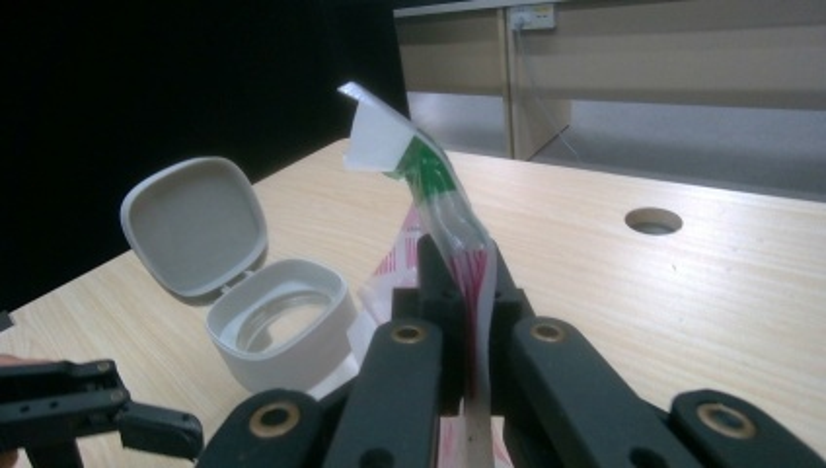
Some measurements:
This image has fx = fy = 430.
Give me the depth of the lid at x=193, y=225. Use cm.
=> About 24.9 centimetres
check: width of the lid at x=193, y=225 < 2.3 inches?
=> No
